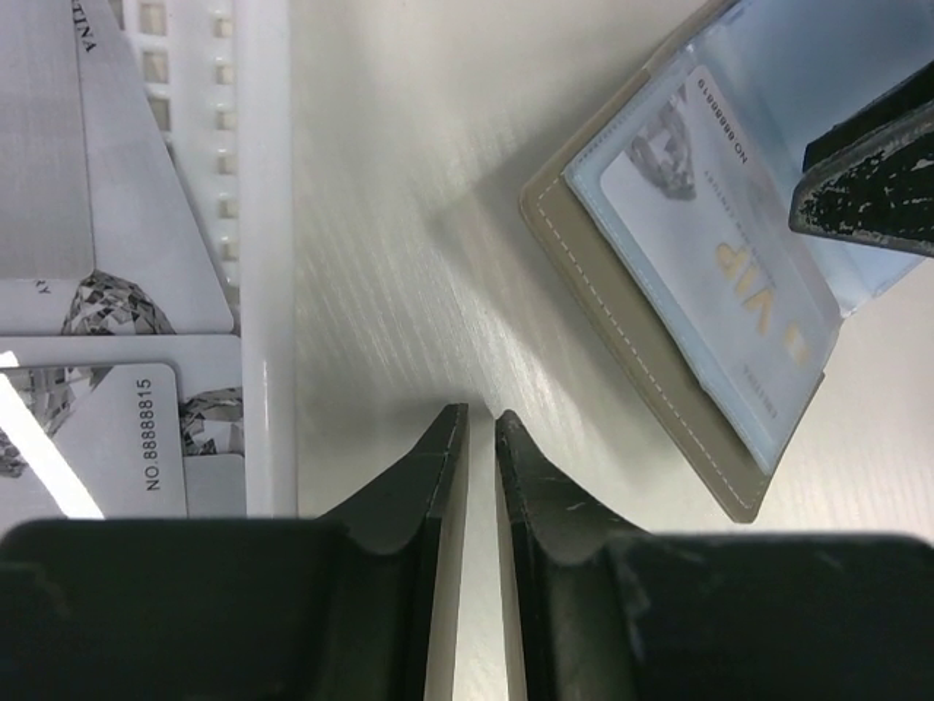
By how much should the gripper move forward to bring its tips level with the card holder at column 734, row 47? 77 millimetres
How far into the scene is the pale credit card at column 89, row 434, counting from the camera? 120 millimetres
Does the direction the gripper faces take it within 40 millimetres of the card holder at column 734, row 47? No
Do I correct left or right to get aligned with the pale credit card at column 89, row 434? Left
